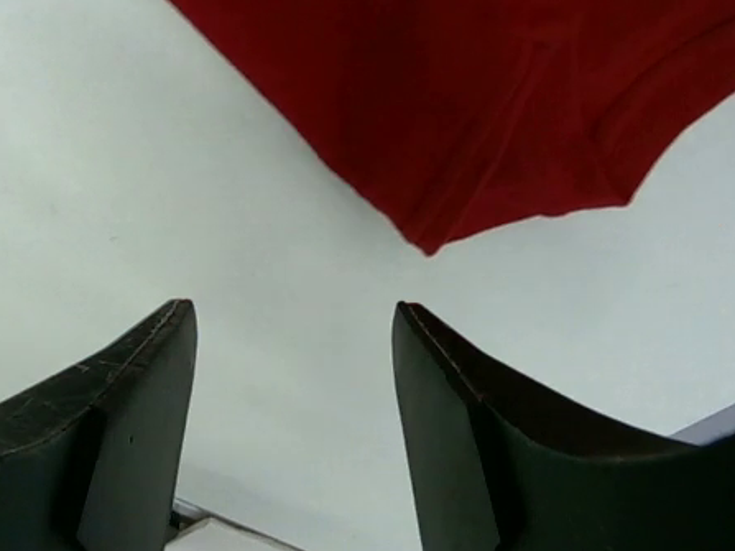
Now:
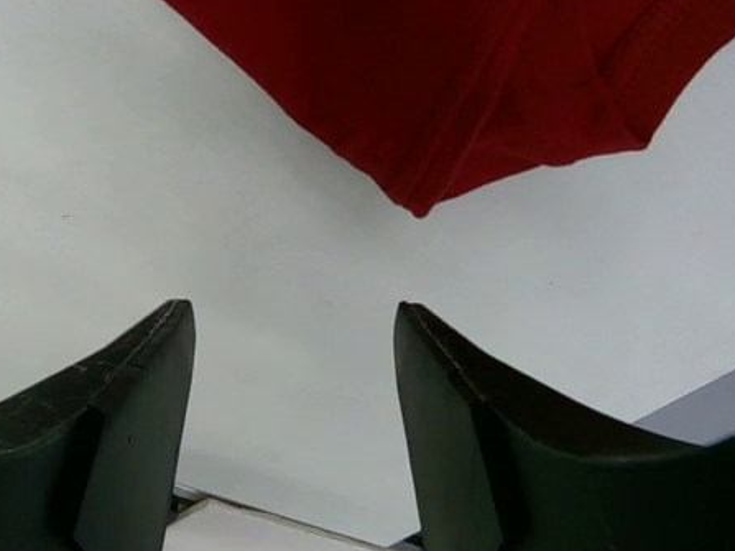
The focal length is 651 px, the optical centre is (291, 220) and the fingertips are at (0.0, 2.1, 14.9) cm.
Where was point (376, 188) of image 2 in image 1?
[392, 227]
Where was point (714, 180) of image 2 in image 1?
[690, 238]
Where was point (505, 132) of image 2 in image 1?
[507, 184]
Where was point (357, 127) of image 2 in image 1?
[379, 172]
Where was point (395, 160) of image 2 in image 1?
[410, 203]
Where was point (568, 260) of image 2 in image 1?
[559, 303]
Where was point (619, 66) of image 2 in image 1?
[606, 133]
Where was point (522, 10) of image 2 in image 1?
[525, 83]
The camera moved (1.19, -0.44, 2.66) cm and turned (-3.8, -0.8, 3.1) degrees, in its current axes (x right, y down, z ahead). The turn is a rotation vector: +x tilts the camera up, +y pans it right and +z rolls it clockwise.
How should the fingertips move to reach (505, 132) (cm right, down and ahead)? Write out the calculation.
In image 1: (507, 184)
Lens distortion: small, but the shift is too small to rely on once the turn is undone
Depth ~ 19.9 cm
Right of the camera = (x - centre x) * depth / focal length = (505 - 291) * 19.9 / 651 = 6.5 cm
Down from the camera = (y - centre y) * depth / focal length = (132 - 220) * 19.9 / 651 = -2.7 cm
From the fingertips = (right, down, depth) - fingertips = (6.5, -2.7, 19.9) - (0.0, 2.1, 14.9) = (6.5, -4.8, 5.0) cm
Between the fingers? no
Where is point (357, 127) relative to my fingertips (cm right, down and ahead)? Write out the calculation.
In image 1: (379, 172)
Lens distortion: small
With the camera's turn undone = (379, 172) rotated by (3.8, 0.8, -3.1) degrees = (385, 123)
Shift in x = 385 - 357 = 28 px
Pixels from centre = 385 - 291 = 94 px
Depth = (focal length * move right - pixels from centre * move ahead) / shift = (651 * 1.19 - 94 * 2.66) / 28 = (774.69 - 250.04) / 28 = 524.65 / 28 = 18.7 cm
Right of the camera = (x - centre x) * depth / focal length = (357 - 291) * 18.7 / 651 = 1.9 cm
Down from the camera = (y - centre y) * depth / focal length = (127 - 220) * 18.7 / 651 = -2.7 cm
From the fingertips = (right, down, depth) - fingertips = (1.9, -2.7, 18.7) - (0.0, 2.1, 14.9) = (1.9, -4.8, 3.8) cm
Between the fingers? no
